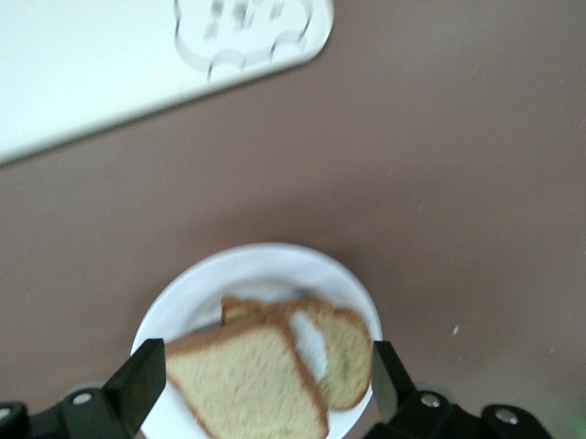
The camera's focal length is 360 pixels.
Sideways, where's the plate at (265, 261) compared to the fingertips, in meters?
0.013 meters to the left
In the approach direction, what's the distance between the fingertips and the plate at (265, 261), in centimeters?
around 14.4 centimeters
